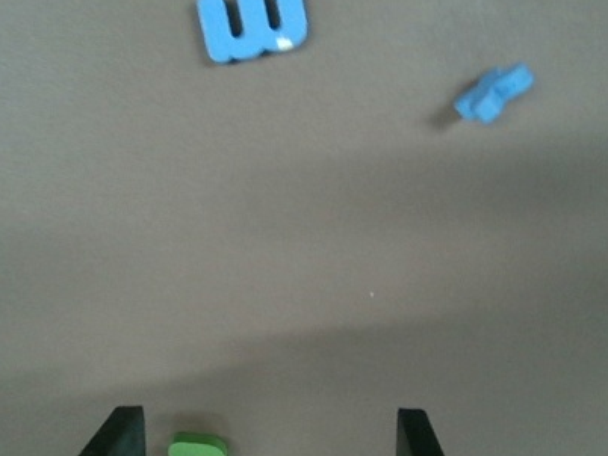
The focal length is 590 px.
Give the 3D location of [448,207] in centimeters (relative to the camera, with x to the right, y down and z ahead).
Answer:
(5.8, -0.8, 23.5)

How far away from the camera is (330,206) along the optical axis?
22.8cm

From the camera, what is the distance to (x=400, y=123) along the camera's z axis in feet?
0.742

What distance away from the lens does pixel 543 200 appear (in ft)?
0.784

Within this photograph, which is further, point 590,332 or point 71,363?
point 590,332

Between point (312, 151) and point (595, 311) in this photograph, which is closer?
point (312, 151)

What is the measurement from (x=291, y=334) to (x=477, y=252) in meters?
0.083

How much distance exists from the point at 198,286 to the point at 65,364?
0.197ft

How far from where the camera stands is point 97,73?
210mm

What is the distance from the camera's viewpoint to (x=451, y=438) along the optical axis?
25.3cm

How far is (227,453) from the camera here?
237 millimetres

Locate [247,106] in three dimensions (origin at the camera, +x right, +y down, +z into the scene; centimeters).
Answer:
(-2.1, -4.5, 21.8)

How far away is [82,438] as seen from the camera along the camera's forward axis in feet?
0.763

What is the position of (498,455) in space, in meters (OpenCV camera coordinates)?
(0.086, 0.101, 0.257)

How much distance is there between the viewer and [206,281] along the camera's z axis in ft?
0.747

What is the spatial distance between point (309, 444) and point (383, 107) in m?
0.141

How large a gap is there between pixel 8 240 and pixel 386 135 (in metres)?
0.147

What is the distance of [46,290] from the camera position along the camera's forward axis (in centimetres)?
22.1

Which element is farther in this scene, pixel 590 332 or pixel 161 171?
pixel 590 332

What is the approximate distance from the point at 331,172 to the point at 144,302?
0.289 feet

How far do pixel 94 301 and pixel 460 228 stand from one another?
14.6 centimetres
